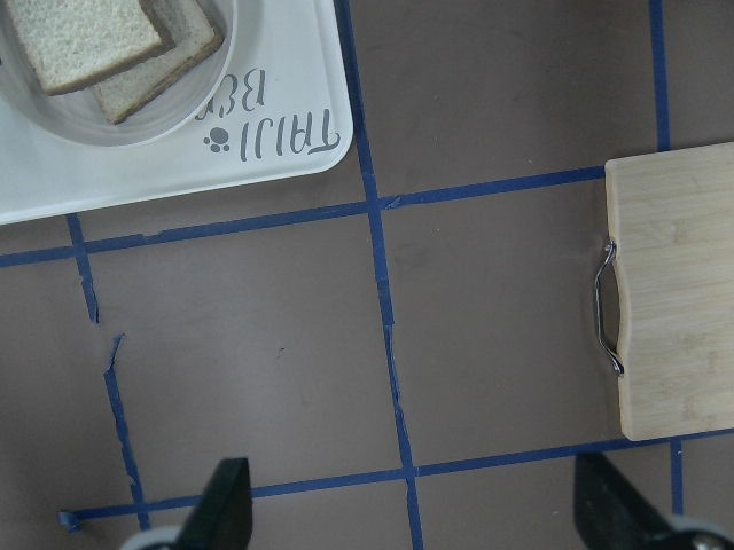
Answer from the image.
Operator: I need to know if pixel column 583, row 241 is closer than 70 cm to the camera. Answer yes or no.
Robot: Yes
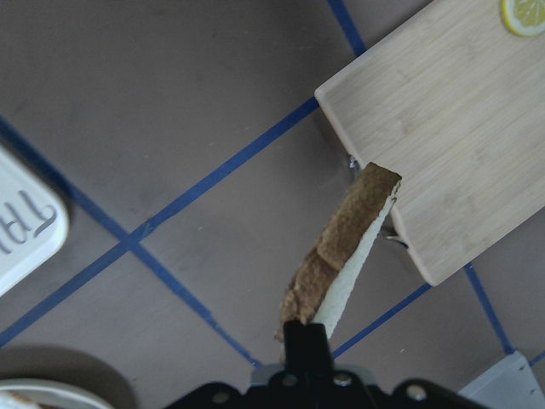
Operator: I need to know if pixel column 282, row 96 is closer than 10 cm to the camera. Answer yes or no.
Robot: No
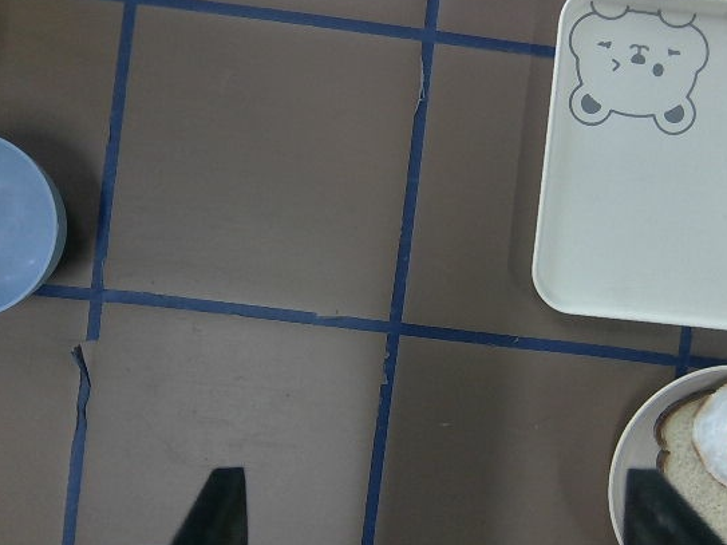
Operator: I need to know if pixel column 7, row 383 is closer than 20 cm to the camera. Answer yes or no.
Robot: No
